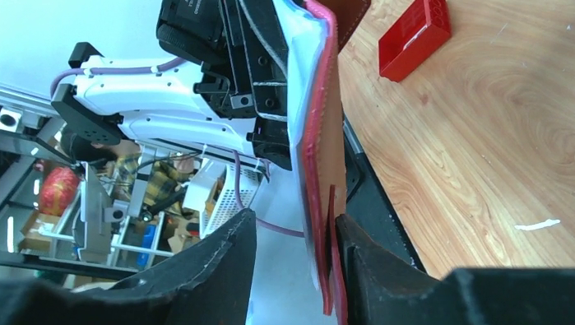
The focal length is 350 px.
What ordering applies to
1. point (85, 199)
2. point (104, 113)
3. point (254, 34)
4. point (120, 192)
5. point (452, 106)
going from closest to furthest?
point (254, 34) < point (452, 106) < point (104, 113) < point (85, 199) < point (120, 192)

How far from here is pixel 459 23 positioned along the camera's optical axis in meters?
0.395

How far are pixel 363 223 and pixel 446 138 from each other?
0.160m

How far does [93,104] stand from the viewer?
46.5 centimetres

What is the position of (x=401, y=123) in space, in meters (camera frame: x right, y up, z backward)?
(0.148, 0.051, -0.449)

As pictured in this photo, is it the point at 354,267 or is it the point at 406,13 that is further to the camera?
the point at 406,13

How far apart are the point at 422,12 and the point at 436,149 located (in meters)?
0.173

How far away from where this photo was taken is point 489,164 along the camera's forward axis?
0.306 meters

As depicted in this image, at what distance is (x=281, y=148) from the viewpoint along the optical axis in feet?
1.647

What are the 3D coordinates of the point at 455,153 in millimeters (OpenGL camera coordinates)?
(170, 9, -347)

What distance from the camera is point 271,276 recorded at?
0.729 meters

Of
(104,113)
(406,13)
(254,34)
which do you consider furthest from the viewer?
(104,113)

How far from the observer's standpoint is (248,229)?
0.417 feet

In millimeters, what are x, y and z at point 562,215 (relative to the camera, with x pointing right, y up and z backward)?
(195, -37, -236)

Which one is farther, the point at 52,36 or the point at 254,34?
the point at 52,36

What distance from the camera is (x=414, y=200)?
386mm

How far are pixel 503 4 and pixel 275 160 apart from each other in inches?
13.16

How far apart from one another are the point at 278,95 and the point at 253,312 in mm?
644

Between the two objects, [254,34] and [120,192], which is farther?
[120,192]

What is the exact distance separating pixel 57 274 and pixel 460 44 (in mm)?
4843

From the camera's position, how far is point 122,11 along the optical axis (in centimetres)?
70.8

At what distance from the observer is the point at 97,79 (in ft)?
1.470

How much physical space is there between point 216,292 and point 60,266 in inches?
189.72
